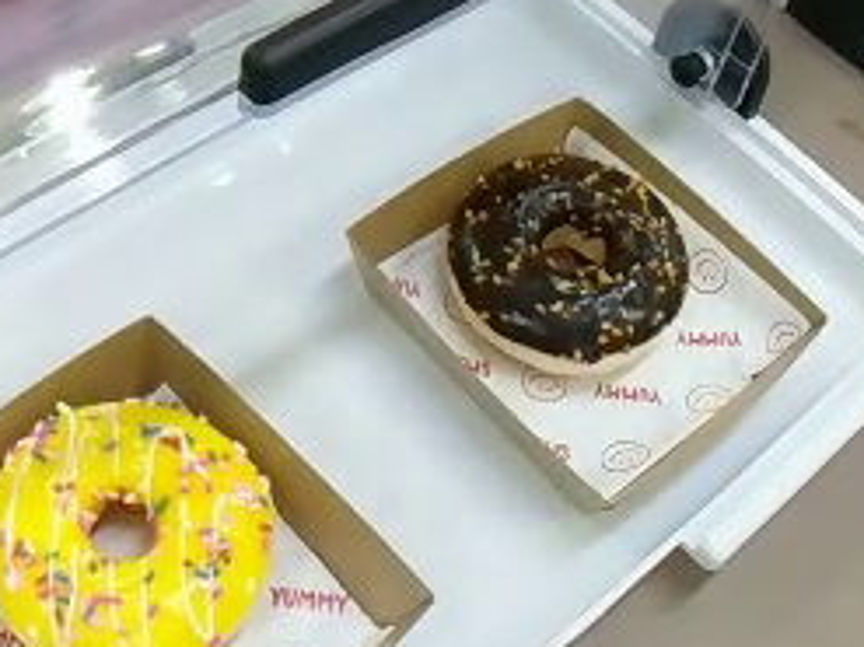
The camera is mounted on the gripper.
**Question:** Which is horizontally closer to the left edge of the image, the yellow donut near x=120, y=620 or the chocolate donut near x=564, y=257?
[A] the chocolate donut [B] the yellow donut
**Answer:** [B] the yellow donut

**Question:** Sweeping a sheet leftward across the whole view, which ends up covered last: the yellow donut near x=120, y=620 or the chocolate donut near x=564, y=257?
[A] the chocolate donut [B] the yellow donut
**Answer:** [B] the yellow donut

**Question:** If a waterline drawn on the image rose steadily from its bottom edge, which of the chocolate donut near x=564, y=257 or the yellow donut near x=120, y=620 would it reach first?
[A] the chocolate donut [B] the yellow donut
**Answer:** [B] the yellow donut

